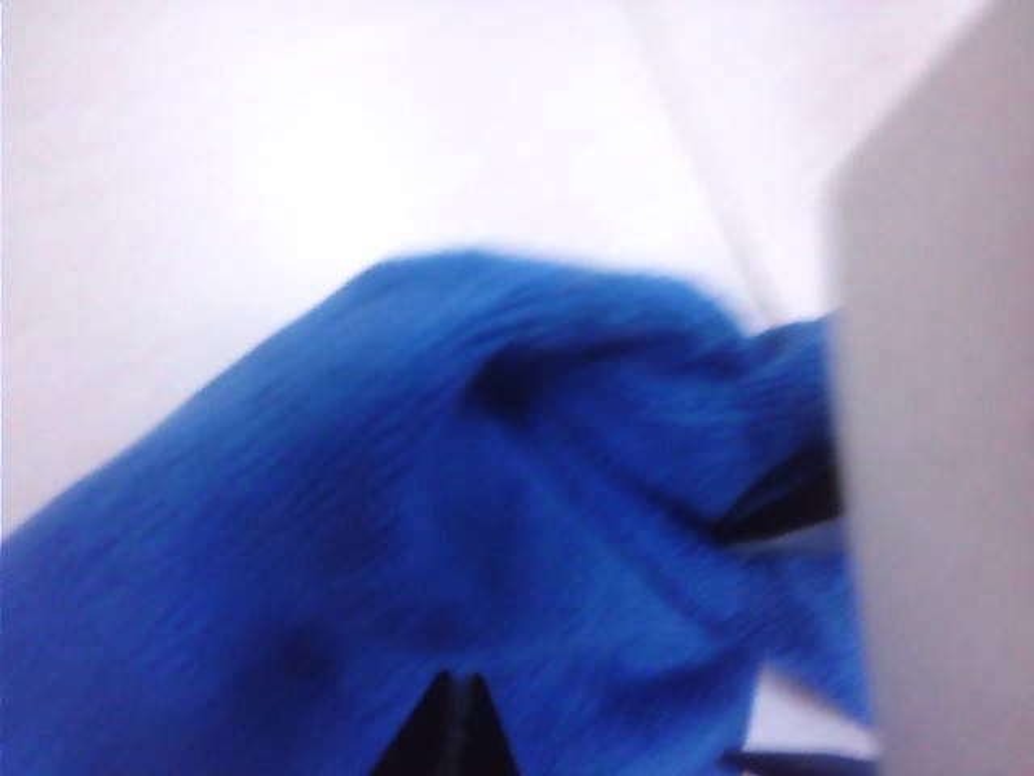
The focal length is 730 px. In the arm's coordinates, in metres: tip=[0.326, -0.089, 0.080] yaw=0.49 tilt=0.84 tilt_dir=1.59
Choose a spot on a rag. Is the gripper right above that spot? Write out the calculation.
Rag: pixel (404, 534)
Spot straight below the gripper: (371, 646)
Offset right in the image: about 0.003 m
Offset up in the image: about 0.020 m
Image right, in the arm's axes = (cos(yaw), sin(yaw)) = (cos(0.49), sin(0.49)) = (0.882, 0.471)
Image up, in the arm's axes = (-sin(yaw), cos(yaw)) = (-0.471, 0.882)
Move = offset right * image right + offset up * image up = 0.003 * (0.882, 0.471) + 0.020 * (-0.471, 0.882) = (-0.007, 0.019) m
Target = tip + move = (0.326, -0.089) + (-0.007, 0.019) = (0.319, -0.070) m
Length of the move = sqrt((-0.007)^2 + 0.019^2) = 0.02025 m
Lined up (within 0.02 m)? 0.02025 >= 0.02, so no
